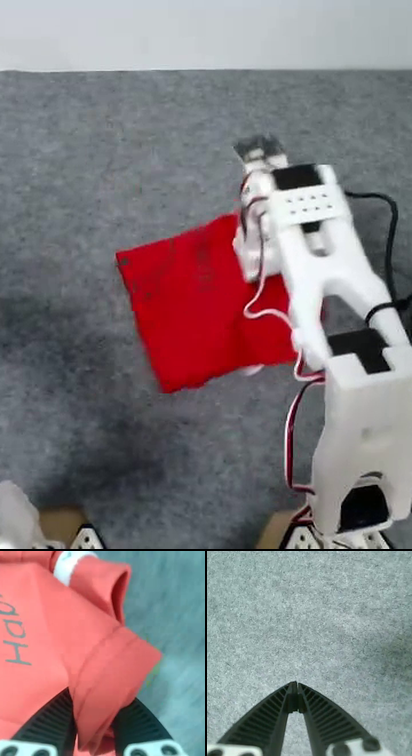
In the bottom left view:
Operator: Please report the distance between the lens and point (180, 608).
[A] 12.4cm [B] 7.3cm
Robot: [A]
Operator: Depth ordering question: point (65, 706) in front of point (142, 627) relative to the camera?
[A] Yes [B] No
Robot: [A]
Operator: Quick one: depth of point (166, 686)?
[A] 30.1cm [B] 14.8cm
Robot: [B]
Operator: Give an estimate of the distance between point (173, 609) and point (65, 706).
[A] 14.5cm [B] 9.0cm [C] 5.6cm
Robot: [B]
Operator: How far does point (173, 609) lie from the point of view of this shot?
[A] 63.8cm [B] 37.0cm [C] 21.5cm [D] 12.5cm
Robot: [D]
